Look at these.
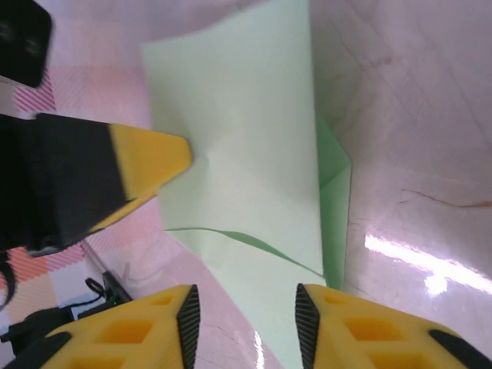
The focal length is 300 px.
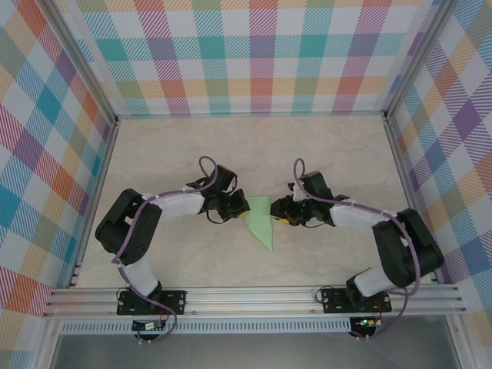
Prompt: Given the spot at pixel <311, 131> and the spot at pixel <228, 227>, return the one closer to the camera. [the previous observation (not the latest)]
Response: spot at pixel <311, 131>

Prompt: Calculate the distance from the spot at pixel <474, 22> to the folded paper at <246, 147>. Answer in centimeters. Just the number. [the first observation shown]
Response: 9.1

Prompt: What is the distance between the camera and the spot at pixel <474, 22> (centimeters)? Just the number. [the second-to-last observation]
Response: 8.2

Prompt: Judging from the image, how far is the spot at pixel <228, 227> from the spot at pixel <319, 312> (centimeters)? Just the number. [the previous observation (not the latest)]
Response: 9.8

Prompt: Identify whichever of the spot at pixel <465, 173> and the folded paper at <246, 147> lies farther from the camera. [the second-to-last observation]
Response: folded paper at <246, 147>

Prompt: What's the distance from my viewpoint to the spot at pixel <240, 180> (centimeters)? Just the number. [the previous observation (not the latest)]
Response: 15.2

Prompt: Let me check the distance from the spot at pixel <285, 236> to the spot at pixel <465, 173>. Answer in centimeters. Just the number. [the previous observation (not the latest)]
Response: 7.9

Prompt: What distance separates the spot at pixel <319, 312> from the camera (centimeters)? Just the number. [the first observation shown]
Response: 7.1

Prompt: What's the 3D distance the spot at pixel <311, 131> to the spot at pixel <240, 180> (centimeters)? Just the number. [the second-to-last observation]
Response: 4.5

